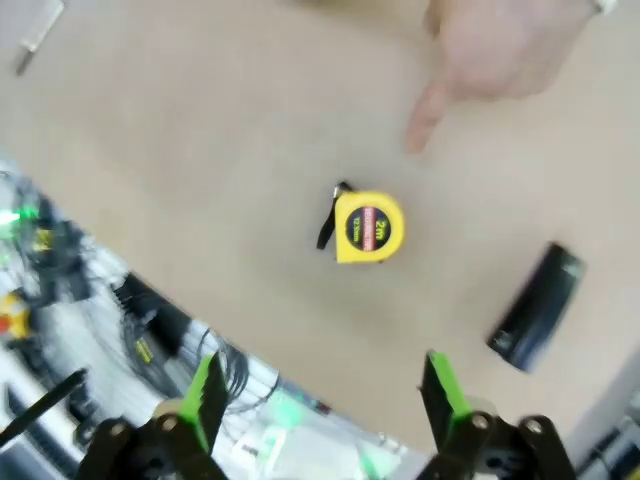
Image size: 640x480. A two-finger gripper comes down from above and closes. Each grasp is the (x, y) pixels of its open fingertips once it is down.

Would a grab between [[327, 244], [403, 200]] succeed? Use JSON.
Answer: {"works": true}

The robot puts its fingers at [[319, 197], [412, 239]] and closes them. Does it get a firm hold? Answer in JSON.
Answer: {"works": true}

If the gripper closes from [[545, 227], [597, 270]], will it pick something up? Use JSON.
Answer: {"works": false, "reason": "slips"}

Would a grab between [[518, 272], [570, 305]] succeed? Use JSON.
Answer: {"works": true}

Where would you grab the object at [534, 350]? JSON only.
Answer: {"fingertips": [[507, 288], [560, 330]]}

